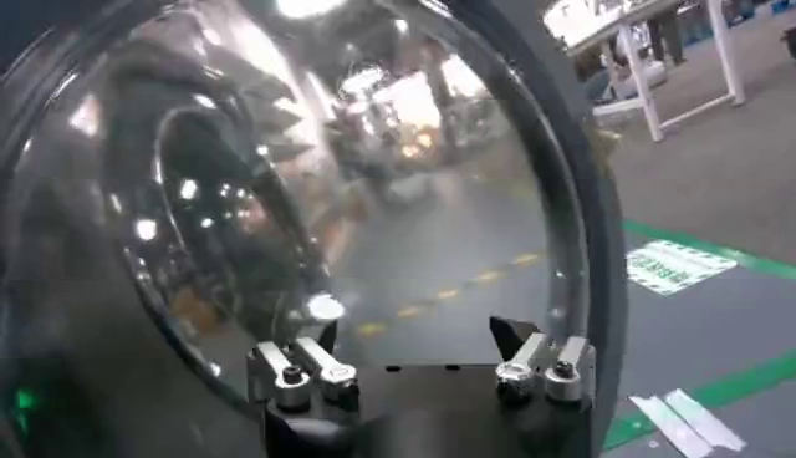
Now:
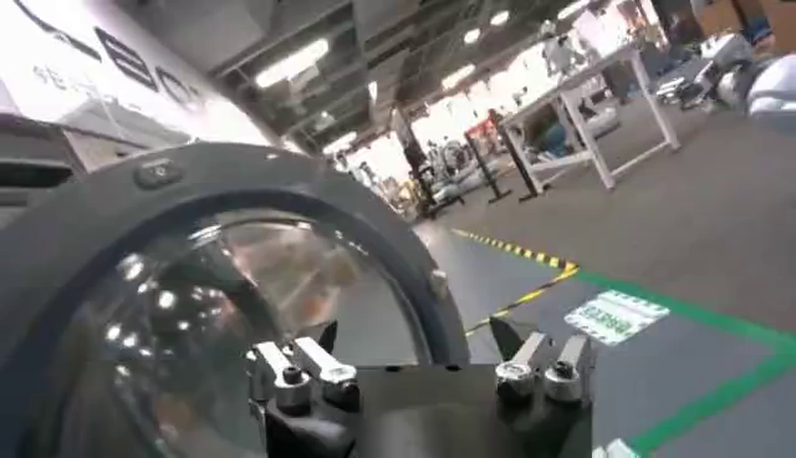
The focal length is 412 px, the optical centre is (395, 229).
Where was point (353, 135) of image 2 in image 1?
[378, 73]
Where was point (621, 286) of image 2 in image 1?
[673, 237]
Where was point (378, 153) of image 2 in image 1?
[401, 95]
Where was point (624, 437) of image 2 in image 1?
[686, 389]
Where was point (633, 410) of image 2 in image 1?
[698, 360]
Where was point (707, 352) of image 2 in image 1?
[790, 307]
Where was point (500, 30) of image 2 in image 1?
out of view
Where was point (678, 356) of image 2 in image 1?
[752, 309]
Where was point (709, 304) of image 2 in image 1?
[787, 258]
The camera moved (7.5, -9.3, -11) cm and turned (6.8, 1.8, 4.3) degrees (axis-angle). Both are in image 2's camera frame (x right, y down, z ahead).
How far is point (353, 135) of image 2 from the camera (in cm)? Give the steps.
Match in image 1: (378, 73)
Lens distortion: small
With the camera's turn undone = (378, 73) rotated by (-6.8, -1.8, -4.3) degrees = (356, 129)
Disparity in y = 129 - 135 = -6 px, too small to triangulate
Estimated depth ≈ 676.3 cm
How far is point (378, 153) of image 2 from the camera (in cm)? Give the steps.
Match in image 1: (401, 95)
Lens distortion: small
With the camera's turn undone = (401, 95) rotated by (-6.8, -1.8, -4.3) degrees = (380, 148)
Disparity in y = 148 - 153 = -5 px, too small to triangulate
Estimated depth ≈ 641.1 cm
